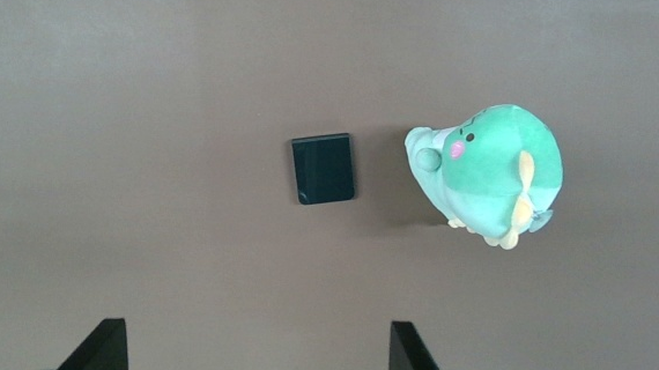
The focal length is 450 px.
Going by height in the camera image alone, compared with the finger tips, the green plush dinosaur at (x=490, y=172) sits higher.
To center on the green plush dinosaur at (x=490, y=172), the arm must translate right.
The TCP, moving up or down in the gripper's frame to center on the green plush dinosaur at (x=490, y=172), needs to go 1.2 inches up.
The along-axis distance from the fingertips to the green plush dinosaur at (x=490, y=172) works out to 8.9 inches.
